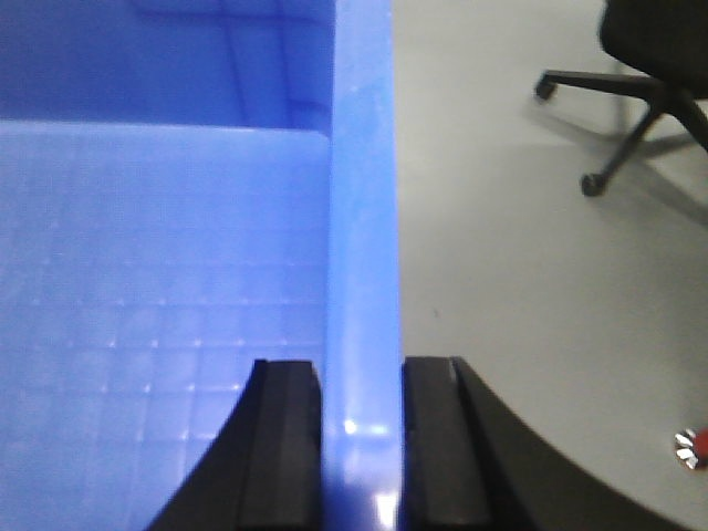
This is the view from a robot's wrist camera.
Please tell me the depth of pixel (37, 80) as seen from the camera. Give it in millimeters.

About 302 mm.

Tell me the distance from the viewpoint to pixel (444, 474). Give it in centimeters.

8.6 cm, roughly.

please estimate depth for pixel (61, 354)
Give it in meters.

0.276 m from the camera.

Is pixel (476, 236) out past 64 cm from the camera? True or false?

True

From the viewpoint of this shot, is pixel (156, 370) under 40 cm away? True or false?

True

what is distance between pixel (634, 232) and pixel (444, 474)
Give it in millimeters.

It comes to 1475 mm.

